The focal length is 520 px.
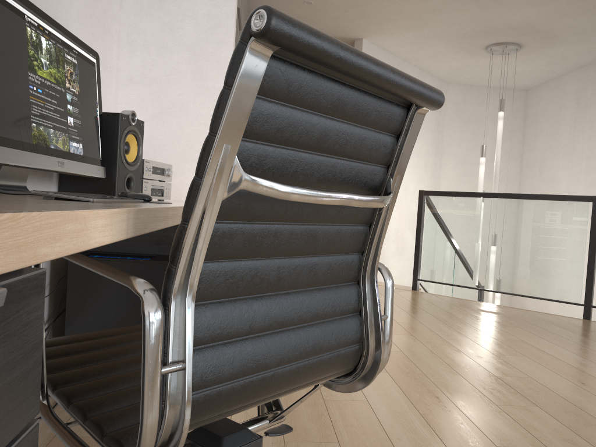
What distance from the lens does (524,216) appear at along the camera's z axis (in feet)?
14.8

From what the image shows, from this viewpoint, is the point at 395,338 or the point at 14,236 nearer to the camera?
the point at 14,236

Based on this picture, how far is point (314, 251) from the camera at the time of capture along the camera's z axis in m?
0.87

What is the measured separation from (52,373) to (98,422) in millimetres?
181

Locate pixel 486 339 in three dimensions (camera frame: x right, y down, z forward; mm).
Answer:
(1202, 735, 3285)

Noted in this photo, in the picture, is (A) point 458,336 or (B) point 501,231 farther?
(B) point 501,231

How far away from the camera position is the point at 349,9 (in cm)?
501

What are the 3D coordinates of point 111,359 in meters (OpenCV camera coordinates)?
(-0.34, 0.25, 0.95)

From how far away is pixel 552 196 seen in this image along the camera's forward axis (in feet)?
14.3

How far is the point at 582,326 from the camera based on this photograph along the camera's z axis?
3874mm

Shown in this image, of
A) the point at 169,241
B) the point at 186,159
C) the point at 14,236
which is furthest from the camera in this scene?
the point at 186,159

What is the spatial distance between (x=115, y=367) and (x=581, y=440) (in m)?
1.69

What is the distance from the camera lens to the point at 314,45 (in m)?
0.63

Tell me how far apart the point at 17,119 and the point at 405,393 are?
5.82ft

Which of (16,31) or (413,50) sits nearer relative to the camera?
(16,31)

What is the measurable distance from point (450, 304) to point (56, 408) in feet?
11.3

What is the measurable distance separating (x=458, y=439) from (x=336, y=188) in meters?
1.32

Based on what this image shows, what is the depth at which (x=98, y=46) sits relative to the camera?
7.87 ft

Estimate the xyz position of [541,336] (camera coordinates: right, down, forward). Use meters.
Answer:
(1.63, 0.76, 3.45)

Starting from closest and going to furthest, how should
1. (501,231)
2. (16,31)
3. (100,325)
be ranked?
(16,31)
(100,325)
(501,231)

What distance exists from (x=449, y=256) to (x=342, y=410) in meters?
3.27

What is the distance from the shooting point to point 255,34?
23.0 inches

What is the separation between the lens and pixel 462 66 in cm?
664
